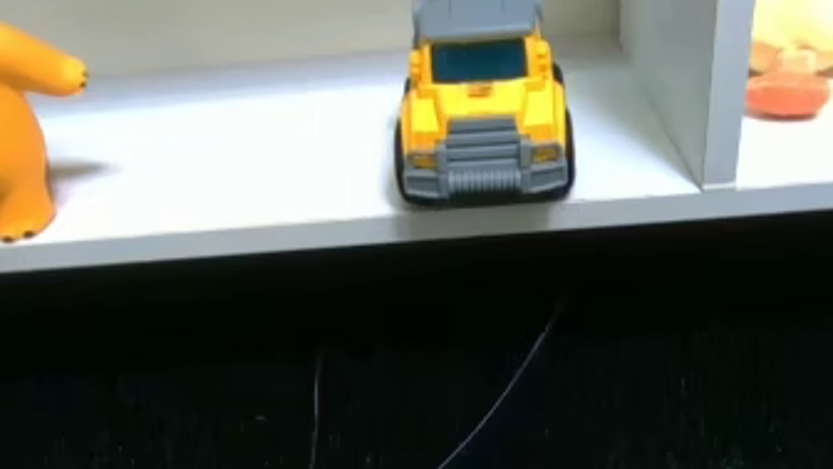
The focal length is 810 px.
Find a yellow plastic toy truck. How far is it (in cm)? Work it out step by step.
Pixel: (484, 150)
Edge pixels: (407, 86), (561, 77)
Size in the image = √((561 - 407)² + (86 - 77)²) = 154 px
True size ≈ 5.7 cm
Depth = focal length · true size / size in the image = 810 · 5.7 / 154 = 30.0 cm
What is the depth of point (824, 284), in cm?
41.6
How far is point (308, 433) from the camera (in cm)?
34.9
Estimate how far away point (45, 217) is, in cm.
31.7
